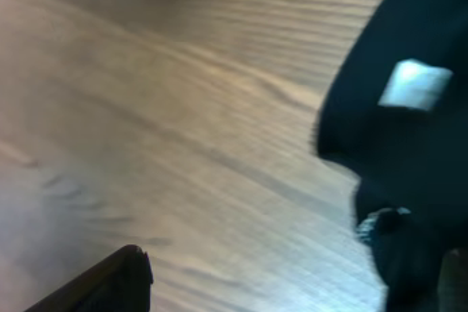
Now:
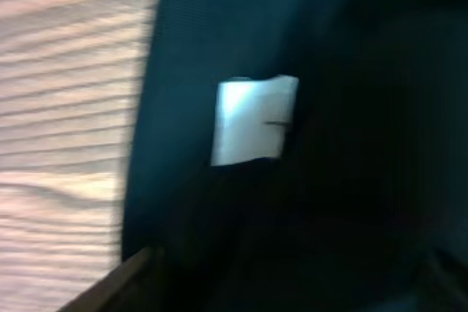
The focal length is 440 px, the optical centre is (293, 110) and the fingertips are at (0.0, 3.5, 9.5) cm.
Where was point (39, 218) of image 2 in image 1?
[263, 100]
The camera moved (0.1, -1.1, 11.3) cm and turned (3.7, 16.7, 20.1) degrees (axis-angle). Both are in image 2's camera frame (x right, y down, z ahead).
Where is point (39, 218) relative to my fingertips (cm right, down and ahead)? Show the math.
In image 1: (263, 100)
Lens distortion: small
Without the rotation = (263, 100) rotated by (-3.7, -16.7, -20.1) degrees = (134, 163)
Shift in x = 134 - 39 = 95 px
Pixels from centre = 134 - 293 = -159 px
Depth = (focal length × move right - pixels from centre × move ahead) / shift = (440 × 0.1 - (-159) × 11.3) / 95 = (44 - (-1796.7)) / 95 = 1840.7 / 95 = 19.4 cm
Right of the camera = (x - centre x) × depth / focal length = (39 - 293) × 19.4 / 440 = -11.2 cm
Down from the camera = (y - centre y) × depth / focal length = (218 - 110) × 19.4 / 440 = 4.8 cm
Offset = (right, down, depth) - fingertips = (-11.2, 4.8, 19.4) - (0.0, 3.5, 9.5) = (-11.2, 1.3, 9.9) cm
If I closed now, would that point be between the fingertips? no
